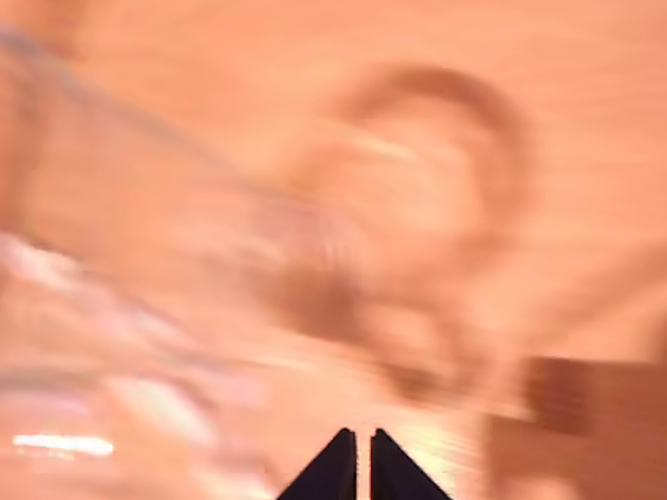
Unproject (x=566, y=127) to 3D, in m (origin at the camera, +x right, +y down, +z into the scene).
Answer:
(0.060, -0.032, 0.188)

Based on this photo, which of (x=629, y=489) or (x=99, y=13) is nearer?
(x=629, y=489)

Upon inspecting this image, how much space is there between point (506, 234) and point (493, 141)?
2.6 centimetres

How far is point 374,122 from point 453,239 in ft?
0.144

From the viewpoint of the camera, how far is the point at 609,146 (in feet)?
0.598

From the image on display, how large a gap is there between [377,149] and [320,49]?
39mm

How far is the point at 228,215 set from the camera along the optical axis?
0.233 m

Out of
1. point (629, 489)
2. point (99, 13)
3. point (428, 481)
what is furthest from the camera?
point (99, 13)

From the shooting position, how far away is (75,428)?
0.814 feet

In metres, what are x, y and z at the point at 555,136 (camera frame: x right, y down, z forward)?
(0.058, -0.029, 0.189)

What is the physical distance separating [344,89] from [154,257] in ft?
0.278

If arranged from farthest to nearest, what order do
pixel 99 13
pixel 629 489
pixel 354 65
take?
pixel 99 13, pixel 354 65, pixel 629 489

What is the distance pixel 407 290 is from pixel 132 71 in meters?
0.133

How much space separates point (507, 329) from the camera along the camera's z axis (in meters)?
0.186

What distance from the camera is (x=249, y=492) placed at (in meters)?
0.211

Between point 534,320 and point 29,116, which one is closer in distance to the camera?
point 534,320

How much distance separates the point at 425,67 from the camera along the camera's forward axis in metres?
0.209

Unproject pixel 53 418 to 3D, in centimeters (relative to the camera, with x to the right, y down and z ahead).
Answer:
(-9.8, 6.0, 25.3)

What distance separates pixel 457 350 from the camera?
191 millimetres

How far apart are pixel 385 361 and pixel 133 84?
0.137m

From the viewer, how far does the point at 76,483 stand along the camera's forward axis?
0.244 m

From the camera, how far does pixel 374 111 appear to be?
215 millimetres

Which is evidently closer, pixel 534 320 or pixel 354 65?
pixel 534 320
